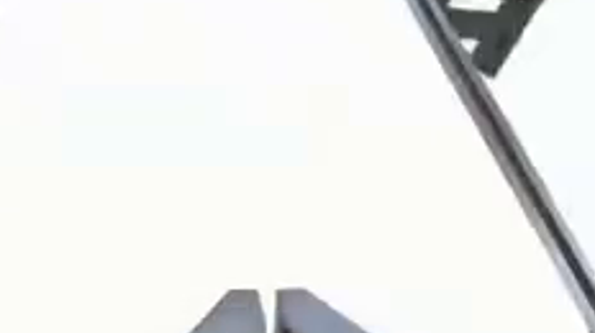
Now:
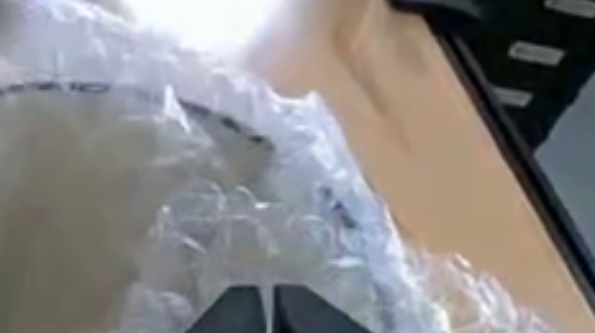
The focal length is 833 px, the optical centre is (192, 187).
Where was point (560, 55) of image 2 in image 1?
out of view
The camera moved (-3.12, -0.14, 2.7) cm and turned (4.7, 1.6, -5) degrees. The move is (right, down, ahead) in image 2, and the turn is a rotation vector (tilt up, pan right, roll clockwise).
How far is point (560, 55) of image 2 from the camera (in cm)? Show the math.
In image 1: out of view, so can't triangulate
Estimated depth ~ 64.7 cm
